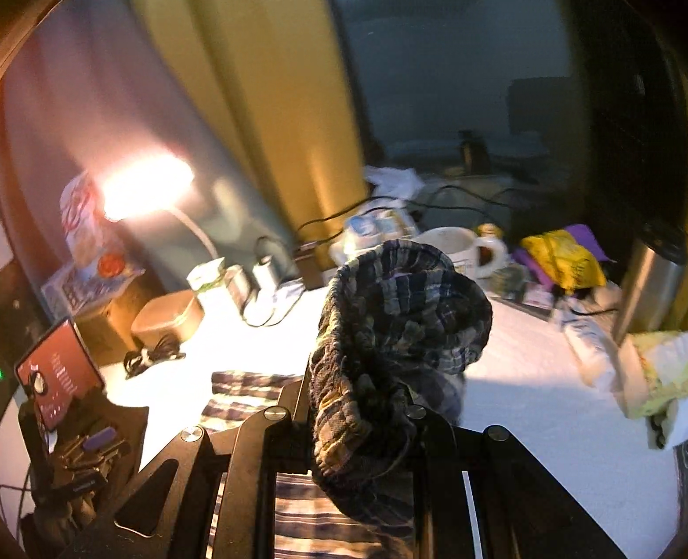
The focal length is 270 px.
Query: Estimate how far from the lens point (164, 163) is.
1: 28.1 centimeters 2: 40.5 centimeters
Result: 1: 28.1 centimeters
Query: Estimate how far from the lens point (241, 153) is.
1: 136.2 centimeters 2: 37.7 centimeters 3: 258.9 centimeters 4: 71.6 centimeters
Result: 2: 37.7 centimeters
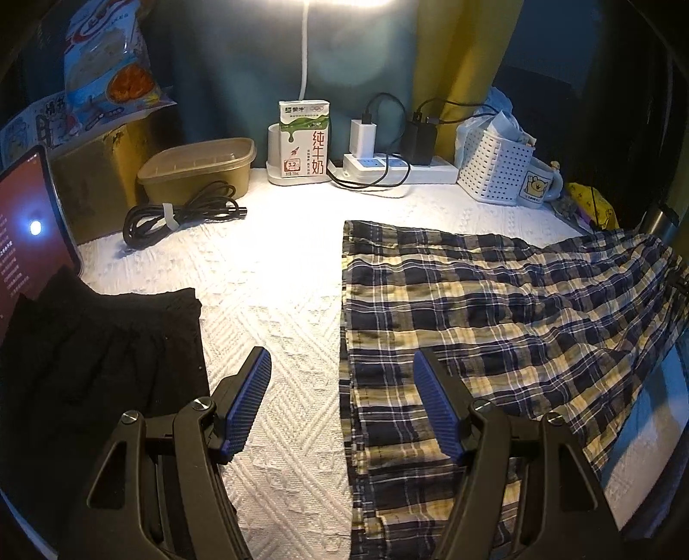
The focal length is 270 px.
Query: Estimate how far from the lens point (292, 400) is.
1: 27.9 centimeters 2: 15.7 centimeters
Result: 2: 15.7 centimeters
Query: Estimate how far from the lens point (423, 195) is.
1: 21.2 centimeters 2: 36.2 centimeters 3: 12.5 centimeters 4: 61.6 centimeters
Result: 2: 36.2 centimeters
